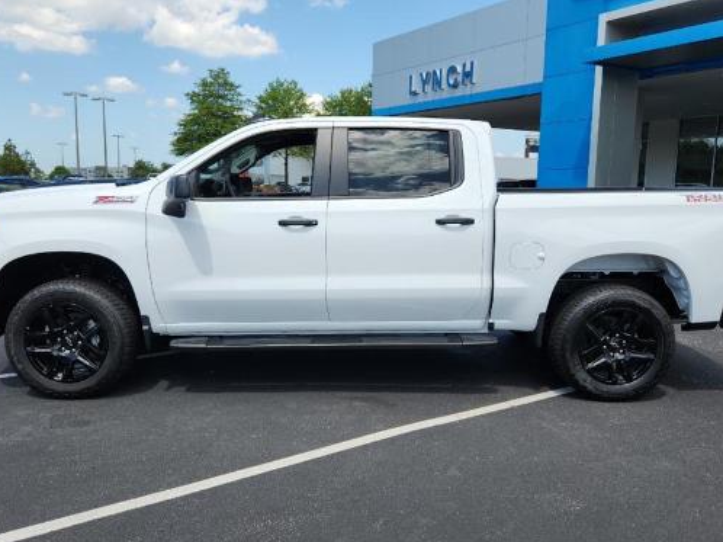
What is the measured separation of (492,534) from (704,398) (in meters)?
2.72

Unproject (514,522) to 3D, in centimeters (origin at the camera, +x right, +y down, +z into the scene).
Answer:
(71, 117, 313)

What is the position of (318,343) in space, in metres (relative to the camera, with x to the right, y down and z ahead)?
(-0.30, 0.50, 4.64)

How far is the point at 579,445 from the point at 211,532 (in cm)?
225

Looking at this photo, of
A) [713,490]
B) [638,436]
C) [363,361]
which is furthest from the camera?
[363,361]

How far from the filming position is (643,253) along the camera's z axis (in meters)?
4.74

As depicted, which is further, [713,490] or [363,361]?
[363,361]

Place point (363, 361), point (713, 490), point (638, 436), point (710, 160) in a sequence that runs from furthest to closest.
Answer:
point (710, 160) → point (363, 361) → point (638, 436) → point (713, 490)

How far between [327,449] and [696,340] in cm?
457

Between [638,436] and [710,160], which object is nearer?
[638,436]

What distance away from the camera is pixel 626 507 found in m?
3.27

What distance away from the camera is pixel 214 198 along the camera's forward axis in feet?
15.5

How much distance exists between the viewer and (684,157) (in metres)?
28.9

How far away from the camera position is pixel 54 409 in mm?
4643

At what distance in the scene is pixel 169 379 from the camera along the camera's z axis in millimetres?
5338

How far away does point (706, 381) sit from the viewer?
5.37 meters

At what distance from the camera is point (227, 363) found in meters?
5.76

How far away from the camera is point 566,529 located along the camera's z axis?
3.06 metres

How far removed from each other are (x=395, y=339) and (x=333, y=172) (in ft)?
4.15

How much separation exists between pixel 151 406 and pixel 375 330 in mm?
1671

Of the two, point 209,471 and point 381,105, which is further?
point 381,105

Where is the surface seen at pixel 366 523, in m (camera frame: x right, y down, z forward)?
(0.02, 1.17, 3.09)

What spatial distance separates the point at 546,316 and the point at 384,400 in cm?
137
